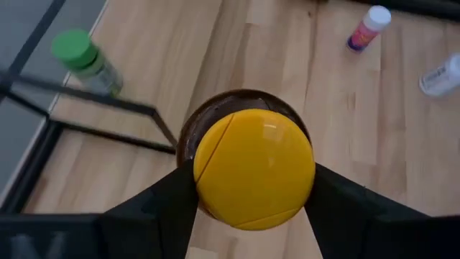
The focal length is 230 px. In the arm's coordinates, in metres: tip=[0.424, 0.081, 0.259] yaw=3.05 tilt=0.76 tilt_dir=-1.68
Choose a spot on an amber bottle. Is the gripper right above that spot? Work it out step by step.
Amber bottle: at (251, 165)
Spot straight below the gripper: (252, 172)
Gap right in the picture ≈ -0.003 m
Gap up in the picture ≈ -0.003 m
Picture right, in the arm's axes = (cos(yaw), sin(yaw)) = (cos(3.05), sin(3.05)) = (-0.996, 0.091)
Picture up, in the arm's axes = (-sin(yaw), cos(yaw)) = (-0.091, -0.996)
Move = gap right × picture right + gap up × picture up = -0.003 × (-0.996, 0.091) + (-0.003) × (-0.091, -0.996) = (0.003, 0.003) m
Goal = tip + move = (0.424, 0.081) + (0.003, 0.003) = (0.427, 0.084) m
Distance to move = √(0.003² + 0.003²) = 0.004 m
Lined up (within 0.02 m)? 0.004 < 0.02, so yes
